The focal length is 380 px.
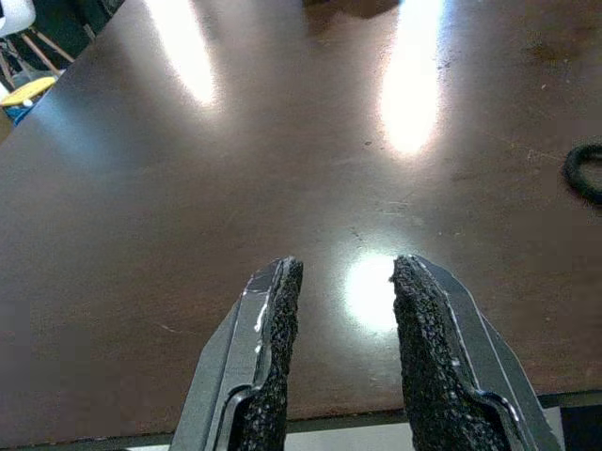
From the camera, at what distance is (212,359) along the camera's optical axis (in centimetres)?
7.4

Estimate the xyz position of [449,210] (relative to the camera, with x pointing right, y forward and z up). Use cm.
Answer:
(7.1, 18.8, 0.8)

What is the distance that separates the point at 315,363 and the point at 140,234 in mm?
137

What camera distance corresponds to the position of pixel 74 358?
180 mm

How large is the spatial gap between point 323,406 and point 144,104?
316 mm

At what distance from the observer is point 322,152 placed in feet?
0.796

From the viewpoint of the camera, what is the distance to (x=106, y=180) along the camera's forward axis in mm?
277

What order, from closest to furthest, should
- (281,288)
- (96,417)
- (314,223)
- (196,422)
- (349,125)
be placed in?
1. (196,422)
2. (281,288)
3. (96,417)
4. (314,223)
5. (349,125)

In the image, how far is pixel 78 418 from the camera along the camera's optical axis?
0.523 ft

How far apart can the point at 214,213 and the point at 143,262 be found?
0.157ft

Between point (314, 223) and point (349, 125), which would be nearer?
point (314, 223)

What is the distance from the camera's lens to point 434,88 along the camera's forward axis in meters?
0.261

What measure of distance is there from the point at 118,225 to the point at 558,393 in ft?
0.776

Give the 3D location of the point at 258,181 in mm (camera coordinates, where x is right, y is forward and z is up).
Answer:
(-29, 238, 28)

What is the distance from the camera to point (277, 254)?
0.638 ft

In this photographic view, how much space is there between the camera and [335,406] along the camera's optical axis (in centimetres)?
13.8

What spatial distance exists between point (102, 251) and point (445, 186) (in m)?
0.198

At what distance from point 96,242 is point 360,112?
19.0 cm

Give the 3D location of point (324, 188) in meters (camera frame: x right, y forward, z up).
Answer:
(0.011, 0.220, 0.022)

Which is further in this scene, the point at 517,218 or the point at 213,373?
the point at 517,218

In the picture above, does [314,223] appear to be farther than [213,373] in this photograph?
Yes

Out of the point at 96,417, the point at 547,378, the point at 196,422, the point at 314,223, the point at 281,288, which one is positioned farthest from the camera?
the point at 314,223

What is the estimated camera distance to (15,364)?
18.6 cm
